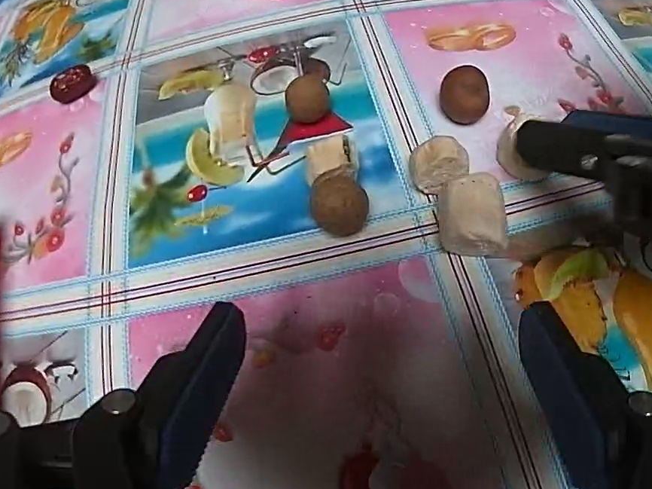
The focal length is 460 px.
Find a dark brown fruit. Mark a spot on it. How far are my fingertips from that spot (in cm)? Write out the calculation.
Where the fingertips would meet: at (378, 312), depth ~ 13.1 cm
Dark brown fruit: at (466, 87), depth ~ 19.8 cm
Ahead = object depth - fingertip depth = 19.8 - 13.1 = 6.7 cm
Right of the fingertips ~ 3.8 cm
Down from the fingertips ~ -8.0 cm
Distance = sqrt(ahead**2 + right**2 + down**2) = sqrt(6.7**2 + 3.8**2 + (-8.0)**2) = 11.1 cm
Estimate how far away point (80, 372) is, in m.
0.15
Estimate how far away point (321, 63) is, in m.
0.23
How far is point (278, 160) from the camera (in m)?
0.20
